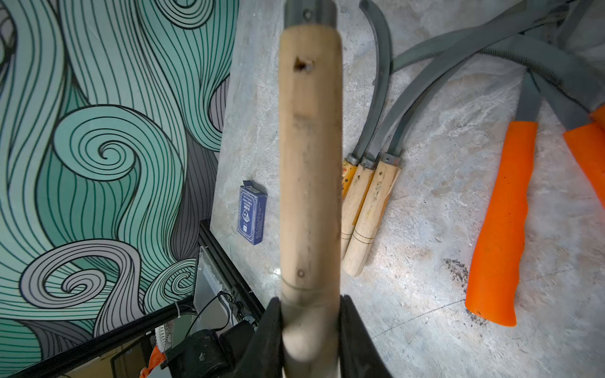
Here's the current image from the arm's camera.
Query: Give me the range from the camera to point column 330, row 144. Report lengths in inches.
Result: 2.6 inches.
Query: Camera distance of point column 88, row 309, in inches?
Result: 19.7 inches.
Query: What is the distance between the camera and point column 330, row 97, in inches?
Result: 2.5 inches.
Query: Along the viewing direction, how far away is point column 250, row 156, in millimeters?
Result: 407 millimeters.
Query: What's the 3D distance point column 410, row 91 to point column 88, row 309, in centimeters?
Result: 77.3 centimeters.
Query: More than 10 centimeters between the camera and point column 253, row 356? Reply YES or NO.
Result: NO.
